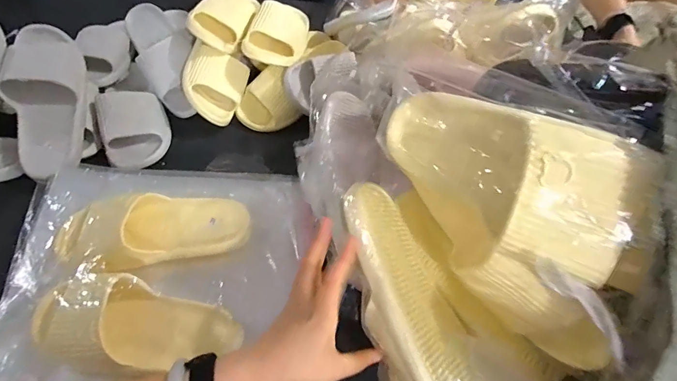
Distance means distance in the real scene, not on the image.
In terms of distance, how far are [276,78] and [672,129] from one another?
0.566 meters

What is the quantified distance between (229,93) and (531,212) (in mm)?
561

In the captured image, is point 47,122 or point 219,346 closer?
point 219,346

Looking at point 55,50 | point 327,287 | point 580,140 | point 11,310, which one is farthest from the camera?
point 55,50

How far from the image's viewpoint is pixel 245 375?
33.4 cm

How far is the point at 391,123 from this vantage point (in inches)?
15.85

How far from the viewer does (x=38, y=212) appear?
497mm

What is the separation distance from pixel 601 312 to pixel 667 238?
7.0cm

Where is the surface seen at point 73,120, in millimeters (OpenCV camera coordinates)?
(-430, -114, 597)

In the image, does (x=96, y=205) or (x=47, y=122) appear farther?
(x=47, y=122)

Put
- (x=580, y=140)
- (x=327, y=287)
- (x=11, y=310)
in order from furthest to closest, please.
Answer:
(x=11, y=310) → (x=327, y=287) → (x=580, y=140)

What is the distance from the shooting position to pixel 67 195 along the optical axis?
1.678 feet

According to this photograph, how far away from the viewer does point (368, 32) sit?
2.174 feet

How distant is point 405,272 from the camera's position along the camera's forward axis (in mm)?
410

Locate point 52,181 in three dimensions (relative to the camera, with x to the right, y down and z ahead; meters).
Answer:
(-0.416, -0.013, 0.533)

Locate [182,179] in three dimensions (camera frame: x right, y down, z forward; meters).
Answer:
(-0.234, -0.016, 0.562)

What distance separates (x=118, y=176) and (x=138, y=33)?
14.30 inches

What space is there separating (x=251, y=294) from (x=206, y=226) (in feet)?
0.382

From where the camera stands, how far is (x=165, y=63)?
680 millimetres

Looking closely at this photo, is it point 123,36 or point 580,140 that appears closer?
point 580,140

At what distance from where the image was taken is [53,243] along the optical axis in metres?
0.474

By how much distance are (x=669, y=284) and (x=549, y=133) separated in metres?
0.123

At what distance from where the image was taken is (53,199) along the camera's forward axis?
1.668 ft
